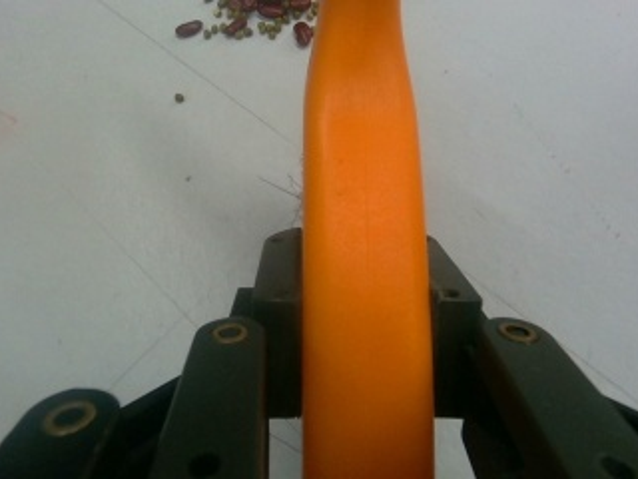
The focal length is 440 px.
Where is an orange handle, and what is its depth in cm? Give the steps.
Location: (365, 290)
Edges: (306, 239), (423, 239)
Size in pixels = 423 - 306 = 117 px
Real size ≈ 2.1 cm
Distance = focal length × real size / size in pixels = 440 × 2.1 / 117 = 7.9 cm
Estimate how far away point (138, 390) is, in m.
0.175
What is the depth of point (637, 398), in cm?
16.1
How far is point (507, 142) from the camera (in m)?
0.207
